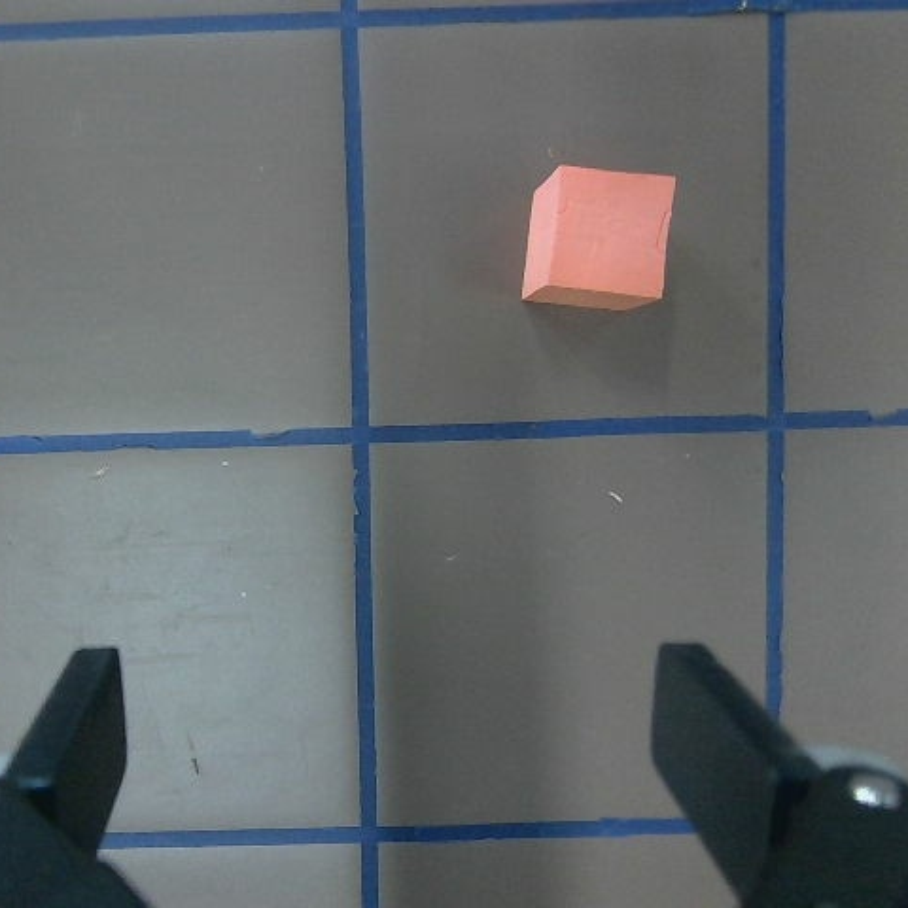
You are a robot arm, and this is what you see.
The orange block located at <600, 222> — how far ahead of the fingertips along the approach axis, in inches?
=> 12.5in
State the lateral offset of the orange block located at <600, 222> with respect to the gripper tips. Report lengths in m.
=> 0.121m to the right
